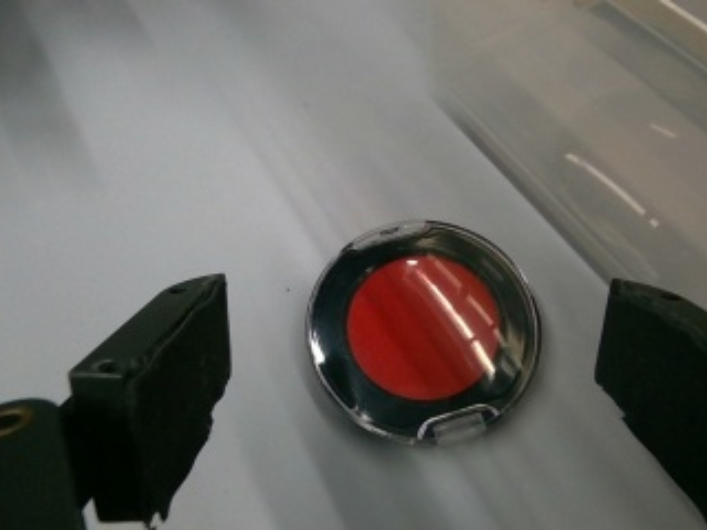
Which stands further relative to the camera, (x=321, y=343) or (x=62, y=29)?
(x=62, y=29)

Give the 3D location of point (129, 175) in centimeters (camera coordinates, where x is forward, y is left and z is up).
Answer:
(16.9, 7.8, 3.1)

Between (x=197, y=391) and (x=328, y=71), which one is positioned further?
(x=328, y=71)

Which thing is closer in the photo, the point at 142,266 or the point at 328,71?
the point at 142,266

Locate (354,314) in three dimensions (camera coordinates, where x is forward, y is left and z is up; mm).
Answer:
(131, 0, -14)

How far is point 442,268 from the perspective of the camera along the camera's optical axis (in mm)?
135

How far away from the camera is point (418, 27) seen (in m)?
0.190

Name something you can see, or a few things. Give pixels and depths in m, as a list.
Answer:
- round compact (425, 345): 0.126 m

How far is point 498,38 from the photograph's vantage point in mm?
184

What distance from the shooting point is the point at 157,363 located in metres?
0.066

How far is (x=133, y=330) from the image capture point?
0.239 ft

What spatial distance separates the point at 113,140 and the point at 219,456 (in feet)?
0.395

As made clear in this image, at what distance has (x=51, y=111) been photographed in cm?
18.5

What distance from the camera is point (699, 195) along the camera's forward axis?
0.147m

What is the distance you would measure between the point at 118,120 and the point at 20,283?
68 millimetres

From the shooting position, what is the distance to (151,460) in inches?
2.50

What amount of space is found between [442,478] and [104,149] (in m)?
0.157
